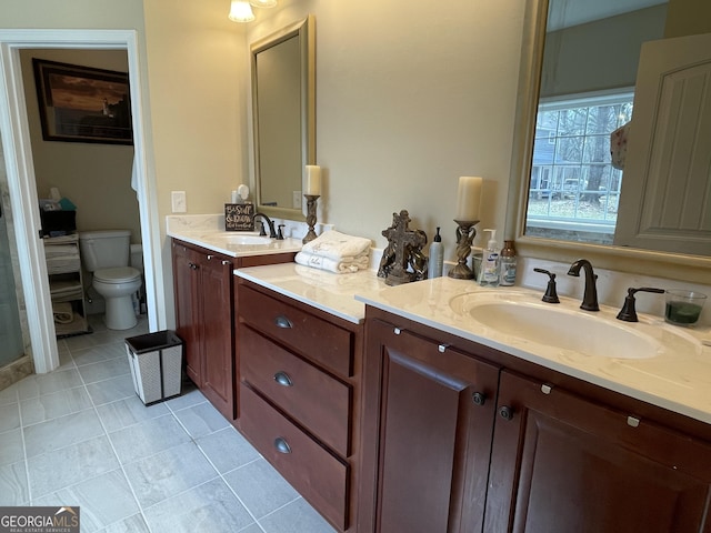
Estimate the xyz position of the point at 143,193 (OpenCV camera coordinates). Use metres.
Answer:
(-1.28, -0.44, 2.43)

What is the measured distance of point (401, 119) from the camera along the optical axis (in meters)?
1.66

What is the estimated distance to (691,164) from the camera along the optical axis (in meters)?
1.01

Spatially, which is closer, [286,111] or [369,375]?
[369,375]

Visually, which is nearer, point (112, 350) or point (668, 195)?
point (668, 195)

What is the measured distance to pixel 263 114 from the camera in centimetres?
247

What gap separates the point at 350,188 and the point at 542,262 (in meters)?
0.98

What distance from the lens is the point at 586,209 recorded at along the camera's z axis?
3.92 feet

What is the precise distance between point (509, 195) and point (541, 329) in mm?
449

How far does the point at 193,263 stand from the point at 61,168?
220 centimetres

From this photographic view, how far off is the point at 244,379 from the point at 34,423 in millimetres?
1219

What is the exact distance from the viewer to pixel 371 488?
4.00 ft

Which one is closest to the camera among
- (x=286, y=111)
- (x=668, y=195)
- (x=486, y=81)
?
(x=668, y=195)

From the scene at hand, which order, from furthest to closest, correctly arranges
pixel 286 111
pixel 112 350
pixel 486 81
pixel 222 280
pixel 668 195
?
pixel 112 350
pixel 286 111
pixel 222 280
pixel 486 81
pixel 668 195

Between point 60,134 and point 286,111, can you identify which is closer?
point 286,111

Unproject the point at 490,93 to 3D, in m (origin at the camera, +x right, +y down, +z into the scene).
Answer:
(0.46, -0.59, 1.37)

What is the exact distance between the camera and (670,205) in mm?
1057

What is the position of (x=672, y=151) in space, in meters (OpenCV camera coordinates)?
(0.81, -0.30, 1.03)

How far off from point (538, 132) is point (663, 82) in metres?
0.32

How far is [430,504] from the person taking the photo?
1038mm

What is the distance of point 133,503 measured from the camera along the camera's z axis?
158cm

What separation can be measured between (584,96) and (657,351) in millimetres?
749

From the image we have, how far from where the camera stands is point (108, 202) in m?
3.66
